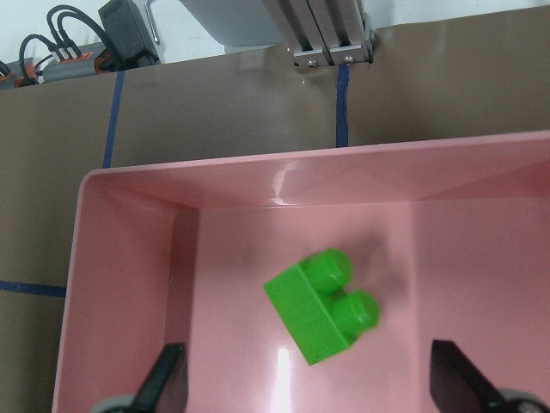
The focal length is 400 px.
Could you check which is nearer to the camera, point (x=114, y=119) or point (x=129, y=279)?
The closer one is point (x=129, y=279).
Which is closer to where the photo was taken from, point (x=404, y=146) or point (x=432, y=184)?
The closer one is point (x=404, y=146).
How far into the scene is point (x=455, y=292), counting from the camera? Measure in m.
0.277 meters from the camera.
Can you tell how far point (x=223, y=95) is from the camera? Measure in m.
Close to 0.380 meters.
